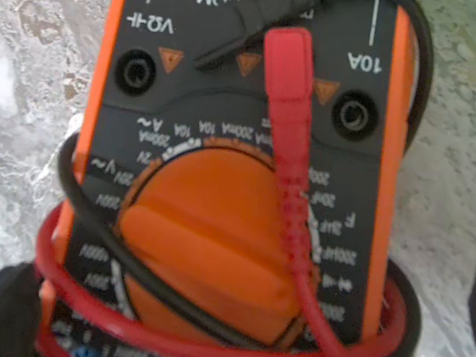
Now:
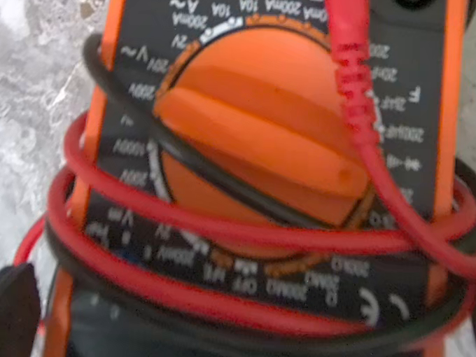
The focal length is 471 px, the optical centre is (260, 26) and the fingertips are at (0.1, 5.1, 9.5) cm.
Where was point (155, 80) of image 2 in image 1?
[120, 192]
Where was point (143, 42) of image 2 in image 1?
[111, 156]
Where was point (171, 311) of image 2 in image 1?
out of view
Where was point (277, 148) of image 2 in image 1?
[224, 267]
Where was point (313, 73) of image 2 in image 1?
[259, 196]
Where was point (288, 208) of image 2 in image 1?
[230, 328]
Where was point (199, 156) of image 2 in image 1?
[154, 277]
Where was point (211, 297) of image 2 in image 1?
out of view
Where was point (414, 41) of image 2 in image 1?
[353, 169]
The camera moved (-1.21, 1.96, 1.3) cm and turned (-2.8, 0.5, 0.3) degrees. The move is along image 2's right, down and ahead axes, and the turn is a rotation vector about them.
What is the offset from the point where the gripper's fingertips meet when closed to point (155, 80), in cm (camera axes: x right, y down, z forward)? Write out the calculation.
Same point in image 1: (120, 192)
Lens distortion: small, but non-square pixels can throw off triangulation
Depth by eye: about 9.7 cm
Right of the camera = (x - centre x) * depth / focal length = (155 - 260) * 9.7 / 471 = -2.2 cm
Down from the camera = (y - centre y) * depth / focal length = (80 - 26) * 9.7 / 471 = 1.1 cm
Offset = (right, down, depth) - fingertips = (-2.2, 1.1, 9.7) - (0.1, 5.1, 9.5) = (-2.3, -4.0, 0.2) cm
Would the fingertips close on that exact spot? no
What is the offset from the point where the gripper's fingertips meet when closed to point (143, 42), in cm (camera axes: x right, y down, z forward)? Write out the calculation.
Same point in image 1: (111, 156)
Lens distortion: small, but non-square pixels can throw off triangulation
Depth by eye: about 9.9 cm
Right of the camera = (x - centre x) * depth / focal length = (143 - 260) * 9.9 / 471 = -2.5 cm
Down from the camera = (y - centre y) * depth / focal length = (42 - 26) * 9.9 / 471 = 0.3 cm
Offset = (right, down, depth) - fingertips = (-2.5, 0.3, 9.9) - (0.1, 5.1, 9.5) = (-2.6, -4.8, 0.4) cm
Would the fingertips close on that exact spot? no
